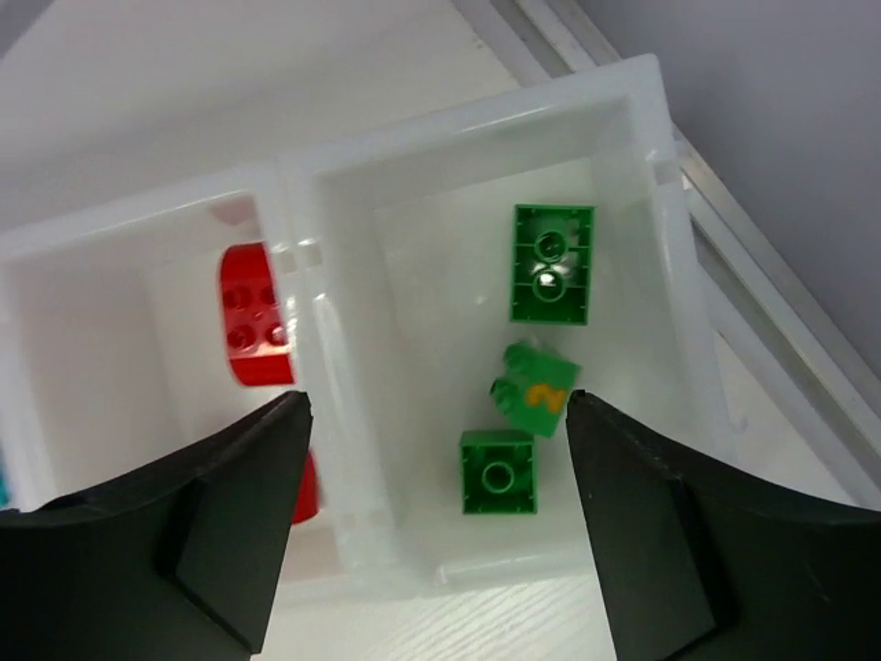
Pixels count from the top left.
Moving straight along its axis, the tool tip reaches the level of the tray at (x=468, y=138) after 72mm.
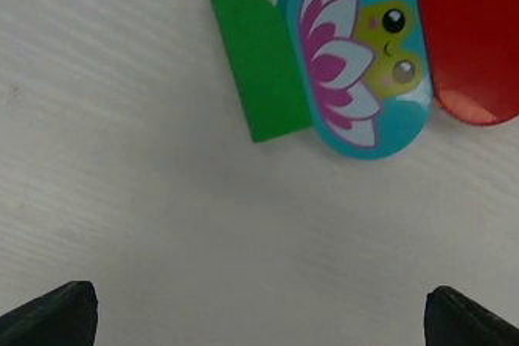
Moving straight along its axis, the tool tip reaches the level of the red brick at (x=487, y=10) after 79mm.
